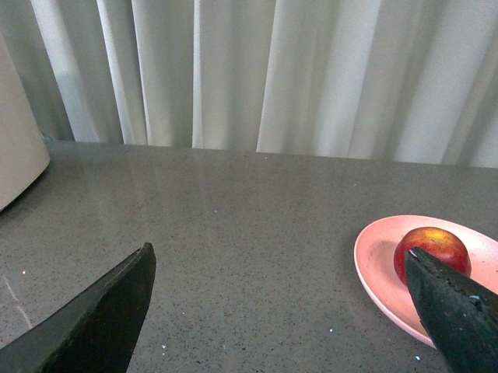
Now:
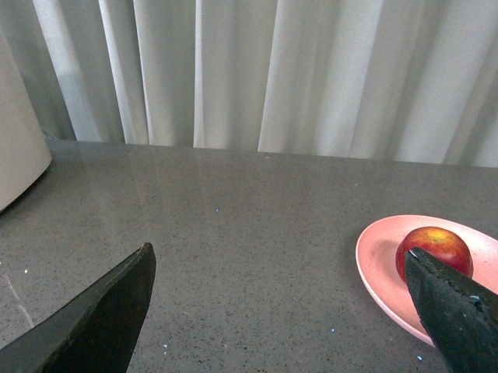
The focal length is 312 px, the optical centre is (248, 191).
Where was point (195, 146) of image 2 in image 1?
[194, 147]
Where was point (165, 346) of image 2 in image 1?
[163, 346]
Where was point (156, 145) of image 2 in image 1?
[155, 146]
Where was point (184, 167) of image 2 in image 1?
[183, 168]
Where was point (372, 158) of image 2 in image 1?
[370, 159]
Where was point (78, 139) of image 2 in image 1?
[77, 140]
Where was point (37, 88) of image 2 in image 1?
[36, 88]
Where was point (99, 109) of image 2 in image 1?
[98, 109]
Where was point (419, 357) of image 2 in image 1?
[417, 357]
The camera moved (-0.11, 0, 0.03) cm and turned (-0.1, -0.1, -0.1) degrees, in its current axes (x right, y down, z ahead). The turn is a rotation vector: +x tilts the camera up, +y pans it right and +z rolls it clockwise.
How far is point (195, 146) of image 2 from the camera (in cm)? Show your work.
Match in image 1: (194, 147)
Lens distortion: small
Corrected for the turn = (194, 147) rotated by (0.1, 0.1, 0.1) degrees = (195, 146)
Shift in x = 195 - 195 = 0 px, too small to triangulate
Estimated depth: about 76.0 cm
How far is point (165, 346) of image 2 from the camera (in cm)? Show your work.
Match in image 1: (163, 346)
Lens distortion: small
Corrected for the turn = (163, 346) rotated by (0.1, 0.1, 0.1) degrees = (163, 345)
Shift in x = 163 - 165 = -2 px, too small to triangulate
Estimated depth: about 32.3 cm
